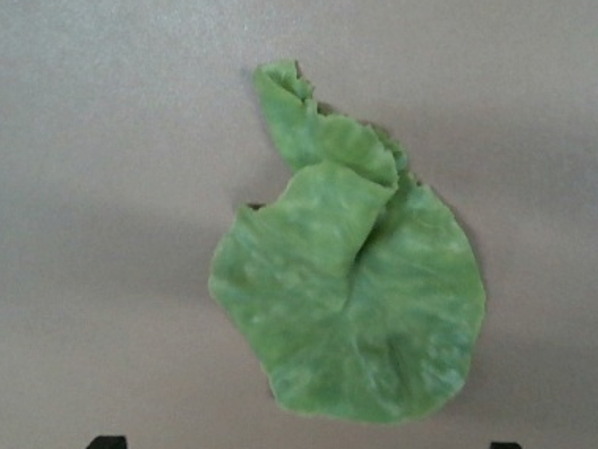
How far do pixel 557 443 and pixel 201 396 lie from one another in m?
0.16

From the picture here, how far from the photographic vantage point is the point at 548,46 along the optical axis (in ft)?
0.73

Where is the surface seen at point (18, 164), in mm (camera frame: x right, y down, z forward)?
(-114, -24, 260)

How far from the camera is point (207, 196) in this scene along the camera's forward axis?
0.827 ft

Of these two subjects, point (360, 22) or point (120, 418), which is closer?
point (360, 22)

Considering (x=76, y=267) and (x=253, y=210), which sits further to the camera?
(x=76, y=267)

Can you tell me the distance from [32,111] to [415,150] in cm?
15.4

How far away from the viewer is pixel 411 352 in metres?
0.25

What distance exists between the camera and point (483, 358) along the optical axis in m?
0.25

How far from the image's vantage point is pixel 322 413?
264mm

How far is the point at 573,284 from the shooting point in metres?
0.24

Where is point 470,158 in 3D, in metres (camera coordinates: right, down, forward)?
(0.067, -0.026, 0.234)

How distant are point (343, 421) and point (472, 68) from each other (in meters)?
0.16

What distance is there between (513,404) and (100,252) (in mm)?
187

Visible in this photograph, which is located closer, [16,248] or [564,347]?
[564,347]

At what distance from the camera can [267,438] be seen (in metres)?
0.27

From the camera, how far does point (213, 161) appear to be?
0.25m

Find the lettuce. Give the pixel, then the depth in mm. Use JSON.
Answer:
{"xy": [358, 312], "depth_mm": 250}
